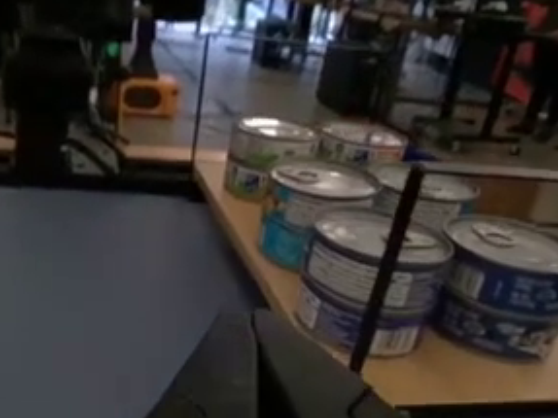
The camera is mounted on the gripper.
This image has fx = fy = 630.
the surface at (444, 294) ↔ the surface at (446, 34) distance	4.67 m
estimated depth of the surface at (444, 294)	0.42 m
depth of the surface at (446, 34)	4.77 m
the surface at (436, 119) observed depth	4.99 m
distance from camera to the surface at (59, 177)	0.65 m
real distance the surface at (59, 177) to the surface at (37, 0)	0.27 m
the surface at (37, 0) depth (from camera)	0.42 m
